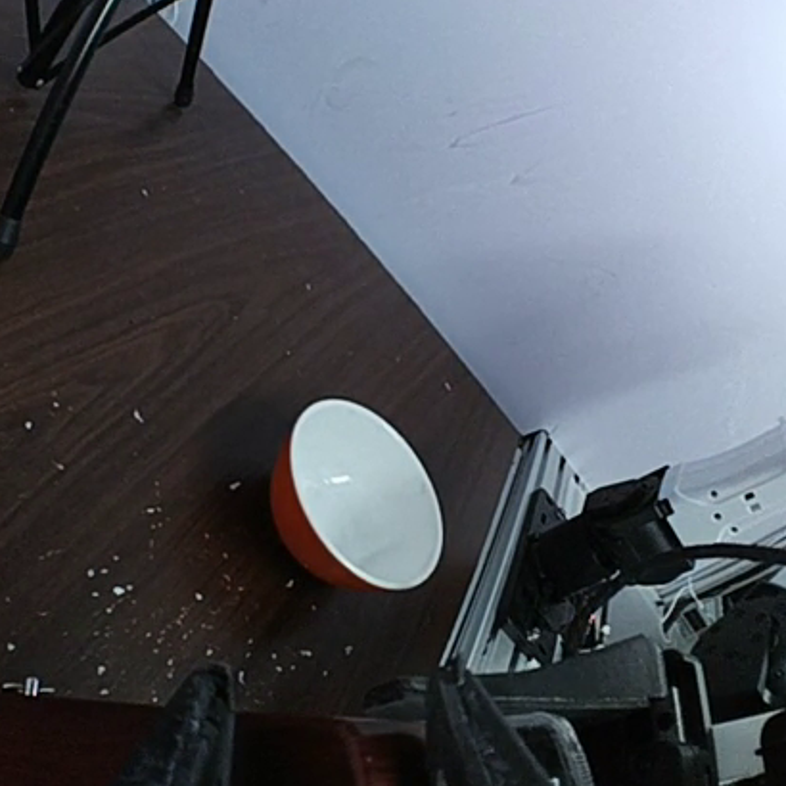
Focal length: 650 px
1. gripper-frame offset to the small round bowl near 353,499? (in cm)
right 1.4 cm, down 15.7 cm, forward 26.4 cm
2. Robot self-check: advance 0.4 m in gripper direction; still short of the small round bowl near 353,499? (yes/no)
no
